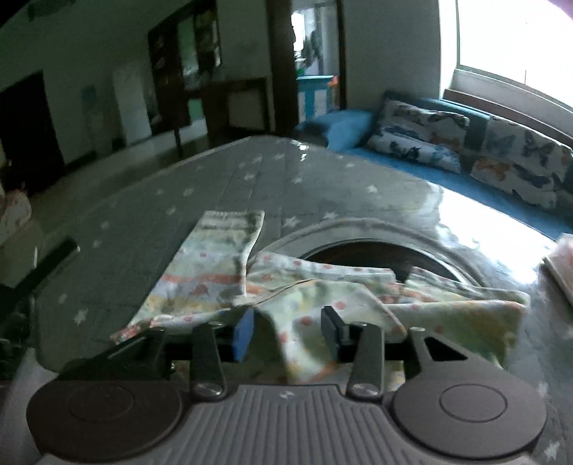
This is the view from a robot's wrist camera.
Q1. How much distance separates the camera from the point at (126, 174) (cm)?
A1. About 273.7 cm.

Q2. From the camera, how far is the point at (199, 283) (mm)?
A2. 285 mm or so.

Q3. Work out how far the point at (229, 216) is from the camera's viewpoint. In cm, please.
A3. The depth is 39.8 cm.

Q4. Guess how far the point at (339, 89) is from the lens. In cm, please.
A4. Estimated at 193.0 cm.

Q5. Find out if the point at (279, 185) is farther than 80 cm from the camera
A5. No.

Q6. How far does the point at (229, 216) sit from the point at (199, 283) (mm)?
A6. ~142 mm

